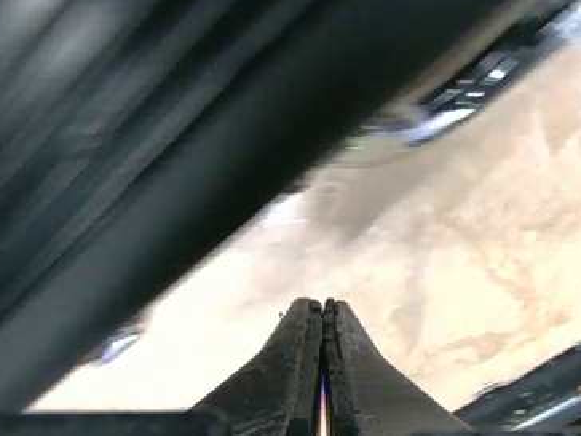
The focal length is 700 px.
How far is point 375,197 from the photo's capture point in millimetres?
154

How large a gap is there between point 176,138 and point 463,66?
0.073 m

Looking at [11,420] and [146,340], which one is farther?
[146,340]

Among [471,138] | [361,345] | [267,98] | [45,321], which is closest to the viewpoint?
[267,98]

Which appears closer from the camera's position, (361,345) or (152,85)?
(152,85)

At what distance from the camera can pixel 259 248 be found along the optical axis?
164 millimetres

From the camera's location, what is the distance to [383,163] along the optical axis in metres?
0.148

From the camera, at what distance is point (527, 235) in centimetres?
15.9

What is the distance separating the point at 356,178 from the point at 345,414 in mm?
75

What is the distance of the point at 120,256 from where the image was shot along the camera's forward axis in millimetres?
82

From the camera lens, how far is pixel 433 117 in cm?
13.0

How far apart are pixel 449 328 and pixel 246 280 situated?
5.4 centimetres

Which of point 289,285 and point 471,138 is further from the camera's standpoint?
point 289,285

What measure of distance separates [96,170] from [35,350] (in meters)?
0.030

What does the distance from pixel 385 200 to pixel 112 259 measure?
84 millimetres

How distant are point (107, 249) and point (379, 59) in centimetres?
3.8

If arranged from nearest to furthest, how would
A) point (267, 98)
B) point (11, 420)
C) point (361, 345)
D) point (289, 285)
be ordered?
point (11, 420) → point (267, 98) → point (361, 345) → point (289, 285)

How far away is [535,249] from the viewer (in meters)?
0.161

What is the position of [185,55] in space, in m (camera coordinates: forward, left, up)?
(0.068, 0.010, 0.016)

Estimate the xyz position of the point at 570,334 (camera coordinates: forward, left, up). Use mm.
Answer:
(178, -74, -31)

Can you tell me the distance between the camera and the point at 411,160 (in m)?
0.148

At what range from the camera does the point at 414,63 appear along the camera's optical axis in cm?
6.7

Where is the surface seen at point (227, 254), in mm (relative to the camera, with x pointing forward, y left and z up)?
(166, 15, -9)
